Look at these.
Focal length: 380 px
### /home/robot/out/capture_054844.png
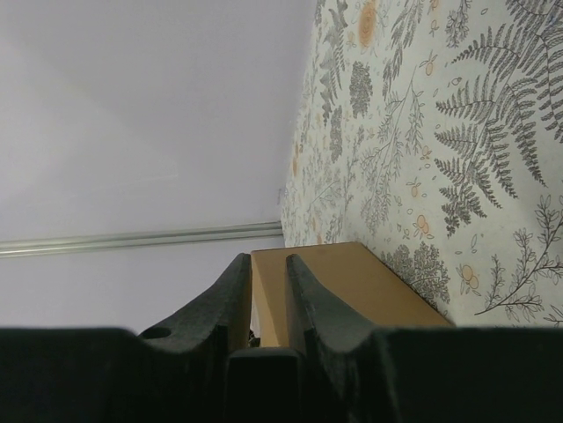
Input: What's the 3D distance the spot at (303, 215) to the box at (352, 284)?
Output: ~363 millimetres
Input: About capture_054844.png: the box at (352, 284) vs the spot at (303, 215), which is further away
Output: the spot at (303, 215)
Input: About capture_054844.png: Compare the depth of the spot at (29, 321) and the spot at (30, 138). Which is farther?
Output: the spot at (29, 321)
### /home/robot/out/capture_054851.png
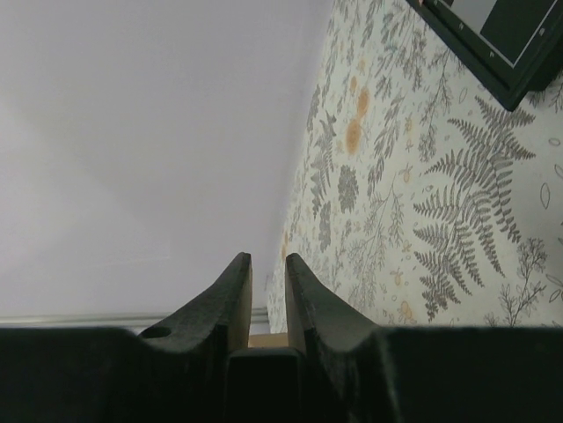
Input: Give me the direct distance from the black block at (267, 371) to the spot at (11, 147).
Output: ~698 millimetres
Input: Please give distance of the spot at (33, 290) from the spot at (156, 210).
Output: ~379 millimetres
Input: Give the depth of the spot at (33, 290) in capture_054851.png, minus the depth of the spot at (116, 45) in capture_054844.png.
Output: 280 millimetres
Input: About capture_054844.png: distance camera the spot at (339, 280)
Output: ~331 millimetres
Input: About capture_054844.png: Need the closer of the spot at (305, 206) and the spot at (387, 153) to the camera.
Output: the spot at (387, 153)
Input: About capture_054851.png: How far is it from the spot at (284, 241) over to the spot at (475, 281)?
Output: ~547 millimetres
